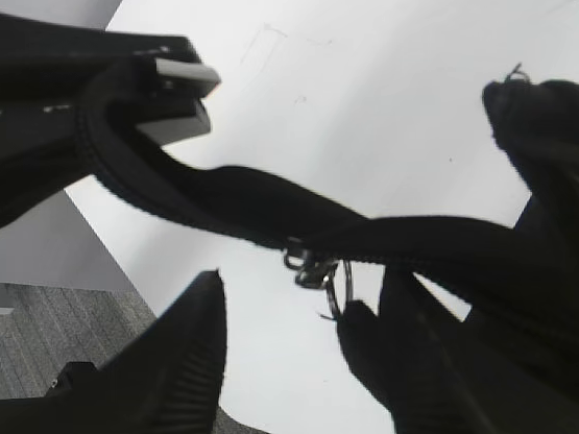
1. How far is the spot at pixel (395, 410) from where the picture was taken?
The spot at pixel (395, 410) sits about 0.108 metres away.
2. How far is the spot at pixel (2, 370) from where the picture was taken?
The spot at pixel (2, 370) sits about 2.116 metres away.
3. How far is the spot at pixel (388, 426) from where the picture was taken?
The spot at pixel (388, 426) sits about 0.306 metres away.
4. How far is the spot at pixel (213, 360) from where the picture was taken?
The spot at pixel (213, 360) sits about 0.105 metres away.
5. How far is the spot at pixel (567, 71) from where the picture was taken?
The spot at pixel (567, 71) sits about 0.280 metres away.
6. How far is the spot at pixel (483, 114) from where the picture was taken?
The spot at pixel (483, 114) sits about 0.305 metres away.
